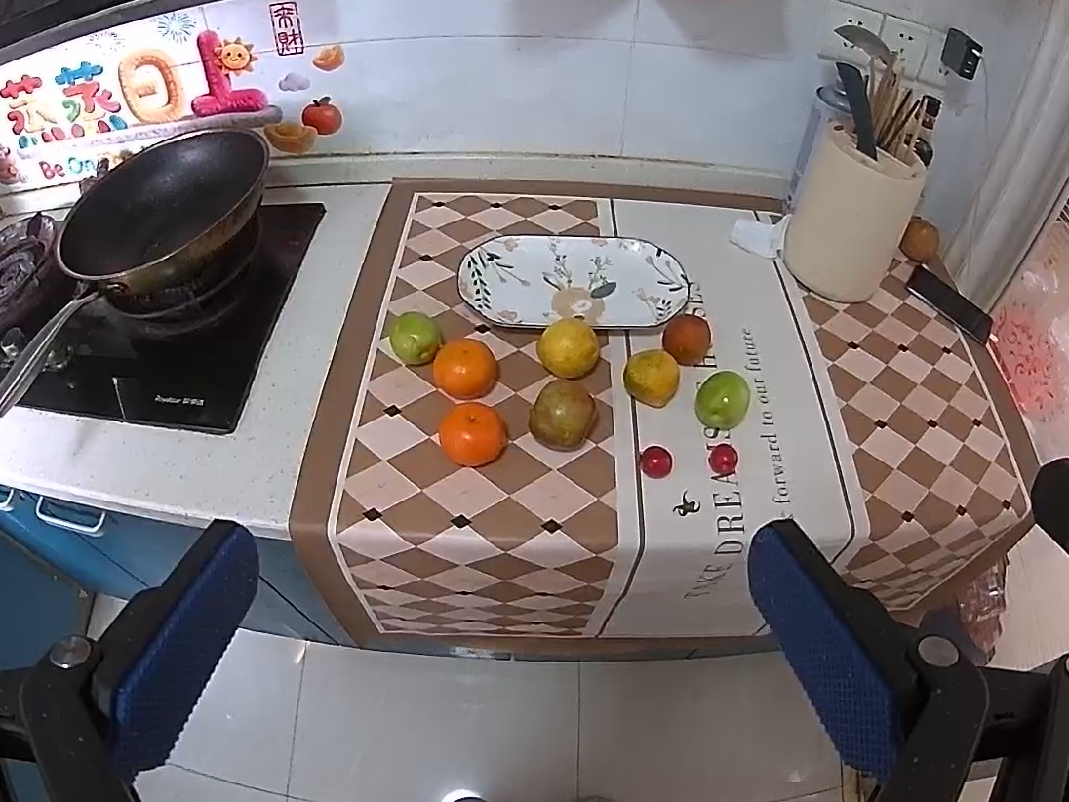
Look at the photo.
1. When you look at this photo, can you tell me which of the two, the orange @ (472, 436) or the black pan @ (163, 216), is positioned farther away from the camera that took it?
The black pan.
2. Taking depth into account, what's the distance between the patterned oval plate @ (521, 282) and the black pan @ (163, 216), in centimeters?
51.9 cm.
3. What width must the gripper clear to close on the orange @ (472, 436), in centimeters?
6.2 cm.
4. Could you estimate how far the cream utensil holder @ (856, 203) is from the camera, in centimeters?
61.6 cm.
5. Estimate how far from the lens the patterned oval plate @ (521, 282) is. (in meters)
0.730 m.
